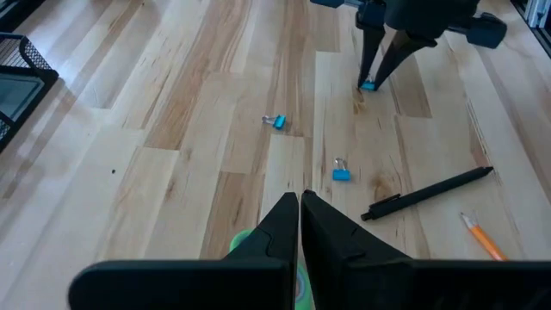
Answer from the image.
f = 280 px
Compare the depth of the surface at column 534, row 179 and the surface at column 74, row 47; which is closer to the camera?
The surface at column 534, row 179 sits closer.
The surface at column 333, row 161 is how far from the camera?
Depth: 276 mm.
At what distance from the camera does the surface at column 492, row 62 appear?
Maybe 367 mm.
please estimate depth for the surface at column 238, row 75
It's about 340 mm away.
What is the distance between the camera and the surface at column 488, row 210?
251 mm.
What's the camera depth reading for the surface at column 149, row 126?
The camera is 294 mm from the surface at column 149, row 126.
